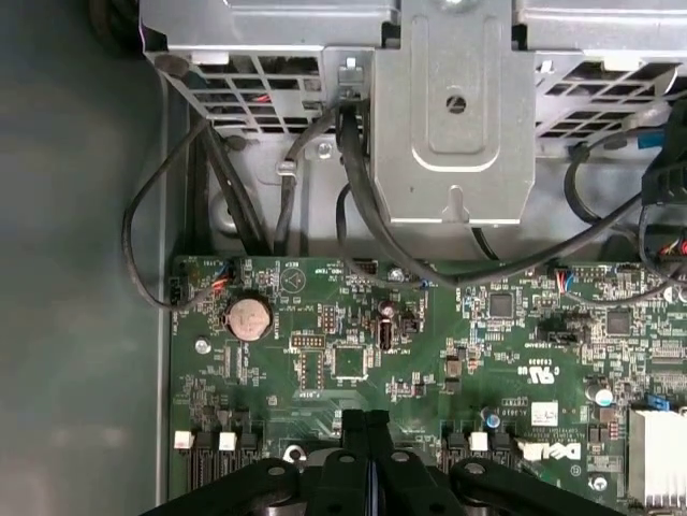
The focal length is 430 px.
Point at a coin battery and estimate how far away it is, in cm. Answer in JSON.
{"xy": [250, 319], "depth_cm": 20.4}
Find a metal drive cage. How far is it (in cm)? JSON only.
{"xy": [456, 108], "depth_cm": 12.8}
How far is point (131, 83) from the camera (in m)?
0.17
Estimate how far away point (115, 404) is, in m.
0.17
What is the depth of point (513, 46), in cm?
13.2
